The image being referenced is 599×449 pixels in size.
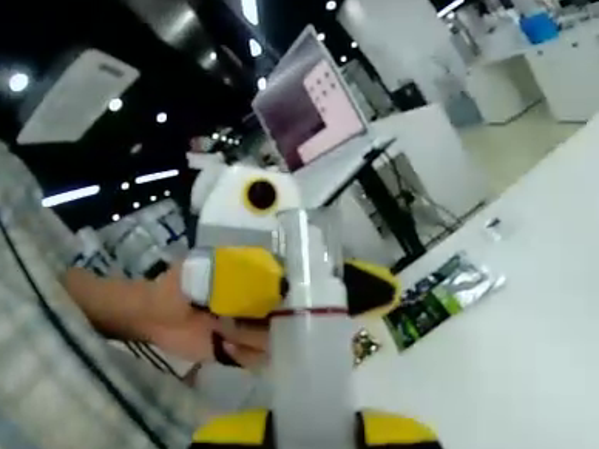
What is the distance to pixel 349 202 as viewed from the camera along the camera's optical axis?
180.3 cm

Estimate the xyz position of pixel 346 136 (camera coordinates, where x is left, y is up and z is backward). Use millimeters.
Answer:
(-84, 162, -572)

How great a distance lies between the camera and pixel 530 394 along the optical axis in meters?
0.189

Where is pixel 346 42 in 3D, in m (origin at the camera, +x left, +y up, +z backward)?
(-0.744, 3.129, -4.838)

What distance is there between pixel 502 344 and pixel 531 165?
2.319 metres

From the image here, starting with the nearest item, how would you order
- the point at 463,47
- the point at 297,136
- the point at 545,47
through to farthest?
the point at 297,136 < the point at 545,47 < the point at 463,47

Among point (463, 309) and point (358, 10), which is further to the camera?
point (358, 10)

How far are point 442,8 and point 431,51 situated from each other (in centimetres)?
104.8

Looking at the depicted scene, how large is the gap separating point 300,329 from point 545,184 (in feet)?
1.741

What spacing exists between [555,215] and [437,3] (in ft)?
17.246

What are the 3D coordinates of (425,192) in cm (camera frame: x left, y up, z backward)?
(-78.1, 21.8, -191.5)

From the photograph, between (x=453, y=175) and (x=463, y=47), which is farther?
(x=463, y=47)

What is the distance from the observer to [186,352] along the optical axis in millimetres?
242

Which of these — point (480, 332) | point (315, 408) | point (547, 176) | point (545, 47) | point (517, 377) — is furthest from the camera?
point (545, 47)

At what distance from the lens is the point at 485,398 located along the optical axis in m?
0.218

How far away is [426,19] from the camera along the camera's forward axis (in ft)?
11.944

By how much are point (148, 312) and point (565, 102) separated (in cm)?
304.2

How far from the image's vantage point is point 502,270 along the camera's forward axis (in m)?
0.344

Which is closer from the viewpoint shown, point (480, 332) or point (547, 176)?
point (480, 332)

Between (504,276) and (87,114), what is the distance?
10.395ft

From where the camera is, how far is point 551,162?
458 mm

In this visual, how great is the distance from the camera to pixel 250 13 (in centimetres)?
293.8

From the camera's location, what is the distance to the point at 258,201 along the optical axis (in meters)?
0.220
